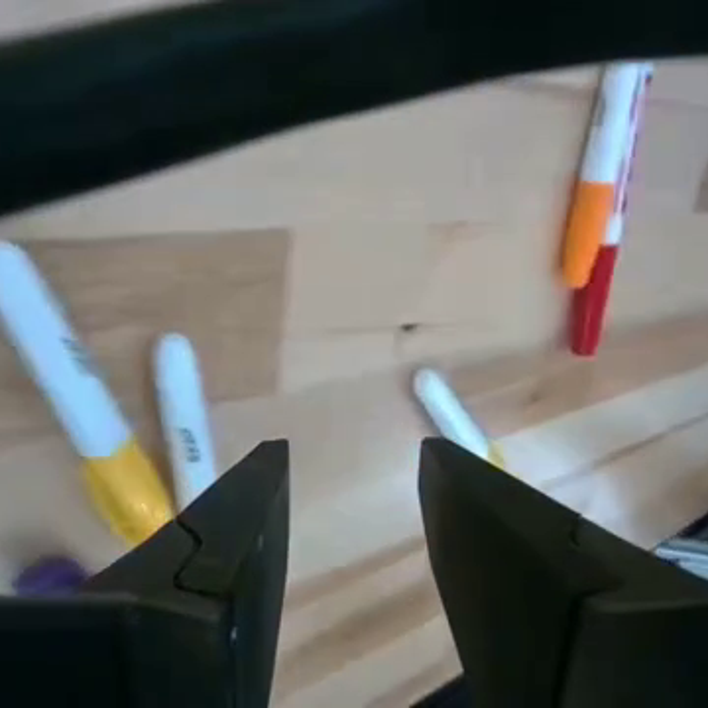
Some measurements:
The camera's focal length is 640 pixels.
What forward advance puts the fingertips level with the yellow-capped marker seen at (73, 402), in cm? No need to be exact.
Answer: About 3 cm.
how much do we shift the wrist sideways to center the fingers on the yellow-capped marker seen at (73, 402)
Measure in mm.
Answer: Left: 59 mm.
